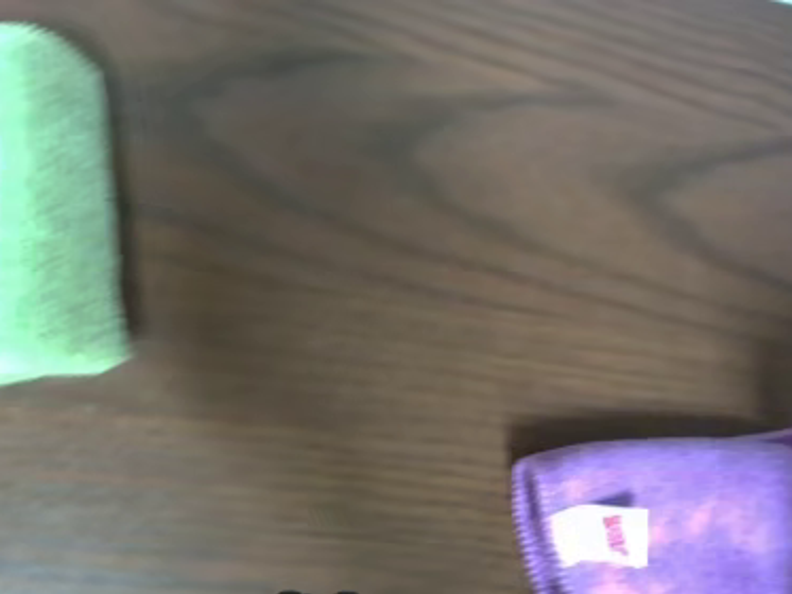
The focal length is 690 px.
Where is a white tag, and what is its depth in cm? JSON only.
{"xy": [597, 531], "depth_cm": 25.6}
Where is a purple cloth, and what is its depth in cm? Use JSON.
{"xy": [759, 565], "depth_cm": 26.4}
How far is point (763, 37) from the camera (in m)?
0.32
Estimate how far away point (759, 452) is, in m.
0.27
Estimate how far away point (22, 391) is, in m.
0.23
